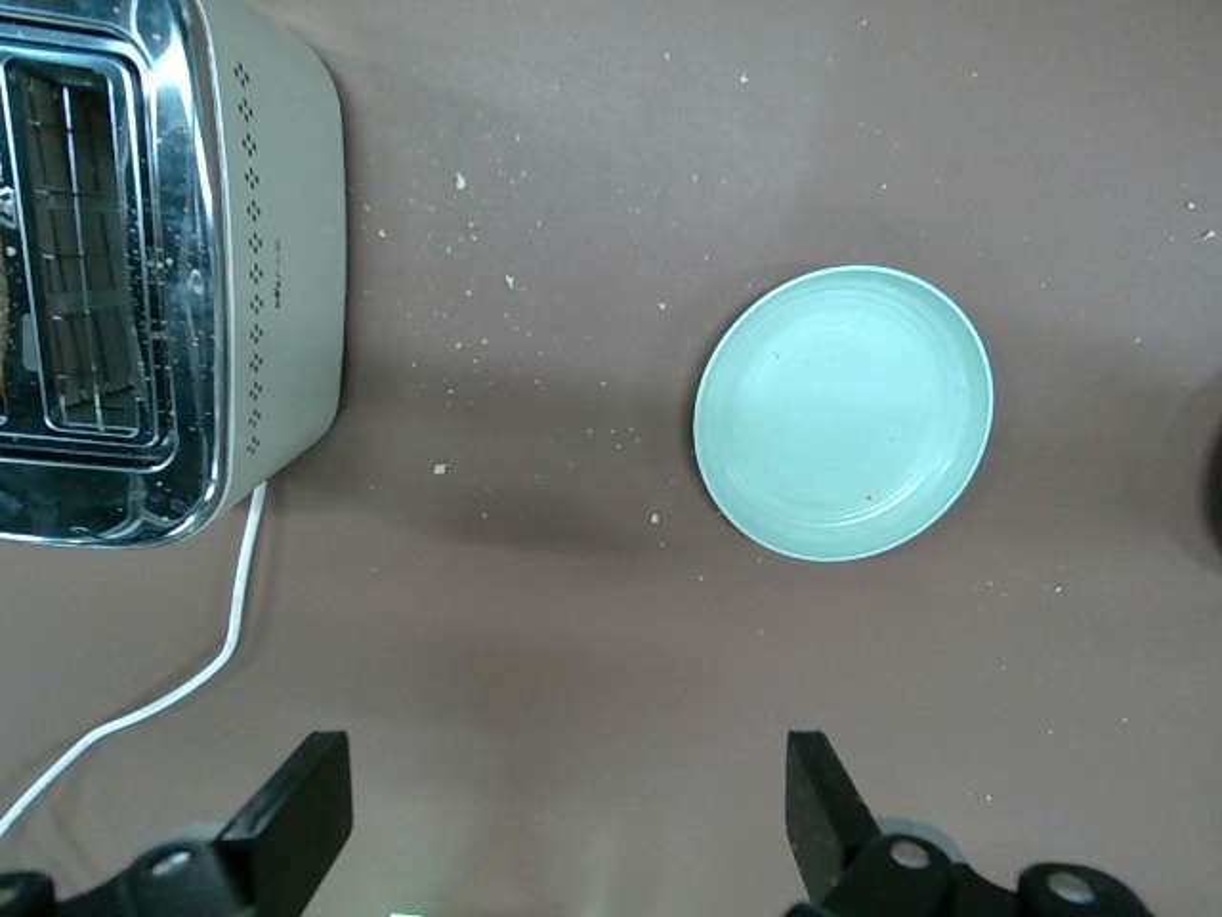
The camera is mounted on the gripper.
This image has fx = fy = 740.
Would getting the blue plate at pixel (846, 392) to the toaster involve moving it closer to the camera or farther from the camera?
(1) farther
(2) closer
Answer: 2
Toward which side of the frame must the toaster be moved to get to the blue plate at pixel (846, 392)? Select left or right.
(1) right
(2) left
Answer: 1
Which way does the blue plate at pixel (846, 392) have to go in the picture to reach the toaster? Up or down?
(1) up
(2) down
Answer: 1
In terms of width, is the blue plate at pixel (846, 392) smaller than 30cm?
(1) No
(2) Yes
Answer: 2
